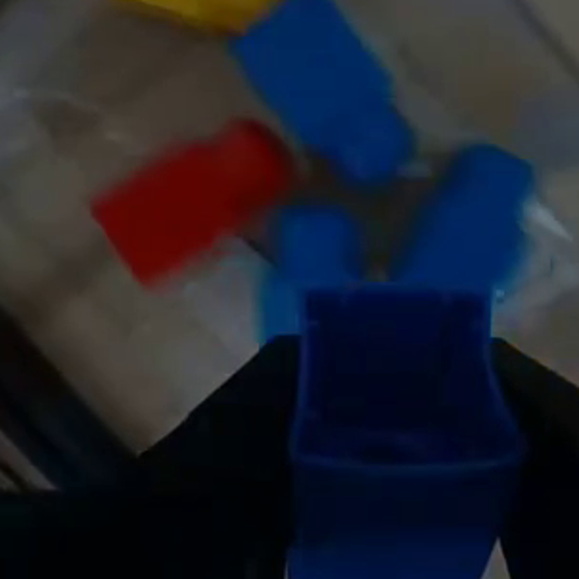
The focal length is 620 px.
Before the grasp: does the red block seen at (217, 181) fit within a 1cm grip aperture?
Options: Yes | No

No

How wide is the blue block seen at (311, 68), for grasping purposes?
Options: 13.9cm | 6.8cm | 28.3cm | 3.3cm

3.3cm

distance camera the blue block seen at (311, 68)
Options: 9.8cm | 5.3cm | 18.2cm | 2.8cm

18.2cm

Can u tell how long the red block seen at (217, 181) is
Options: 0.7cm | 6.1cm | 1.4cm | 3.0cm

6.1cm

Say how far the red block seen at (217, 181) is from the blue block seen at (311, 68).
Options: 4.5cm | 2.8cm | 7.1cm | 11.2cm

4.5cm

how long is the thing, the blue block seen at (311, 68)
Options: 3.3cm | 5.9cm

5.9cm

